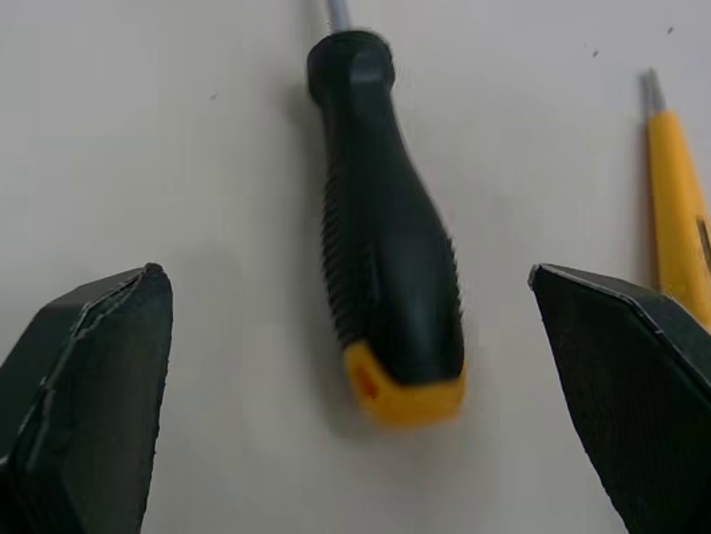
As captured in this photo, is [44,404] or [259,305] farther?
[259,305]

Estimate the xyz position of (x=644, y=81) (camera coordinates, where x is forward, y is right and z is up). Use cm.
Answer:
(14.4, 7.7, 5.0)

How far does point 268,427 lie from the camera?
4.10 inches

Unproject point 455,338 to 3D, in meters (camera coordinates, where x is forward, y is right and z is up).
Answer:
(0.101, 0.019, -0.014)

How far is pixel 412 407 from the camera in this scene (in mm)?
99

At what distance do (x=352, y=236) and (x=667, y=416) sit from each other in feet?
0.205

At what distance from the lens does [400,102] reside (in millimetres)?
131

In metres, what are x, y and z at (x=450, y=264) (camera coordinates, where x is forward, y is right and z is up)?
(0.106, 0.019, 0.000)

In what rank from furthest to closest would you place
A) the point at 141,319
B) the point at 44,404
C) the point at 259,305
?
the point at 259,305
the point at 141,319
the point at 44,404

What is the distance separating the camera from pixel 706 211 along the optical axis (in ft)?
0.427

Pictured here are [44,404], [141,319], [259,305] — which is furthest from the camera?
[259,305]

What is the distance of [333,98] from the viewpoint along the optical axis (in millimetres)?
123

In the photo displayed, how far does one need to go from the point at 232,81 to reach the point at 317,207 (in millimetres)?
42

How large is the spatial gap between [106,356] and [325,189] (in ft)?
0.216

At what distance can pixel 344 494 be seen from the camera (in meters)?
0.101

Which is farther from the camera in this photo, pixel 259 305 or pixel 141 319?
pixel 259 305

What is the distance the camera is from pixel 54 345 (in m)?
0.061

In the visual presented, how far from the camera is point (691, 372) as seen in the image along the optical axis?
2.46 inches

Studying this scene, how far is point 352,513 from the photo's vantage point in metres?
0.100

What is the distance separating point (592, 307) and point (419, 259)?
0.033 m

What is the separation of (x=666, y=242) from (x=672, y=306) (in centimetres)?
6.7

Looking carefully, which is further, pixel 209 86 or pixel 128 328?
pixel 209 86
